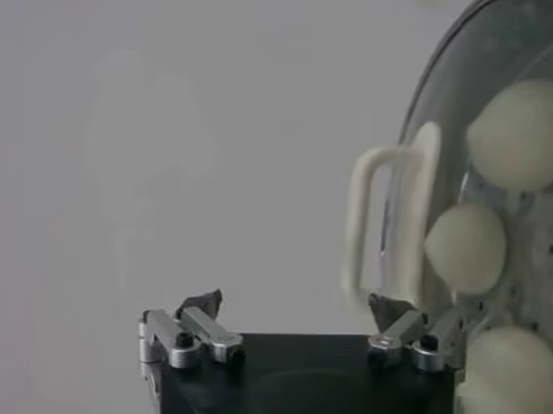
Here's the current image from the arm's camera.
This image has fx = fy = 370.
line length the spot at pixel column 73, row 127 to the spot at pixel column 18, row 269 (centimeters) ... 24.2
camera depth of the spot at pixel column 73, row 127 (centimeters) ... 57.8
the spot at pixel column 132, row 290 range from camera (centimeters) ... 59.3
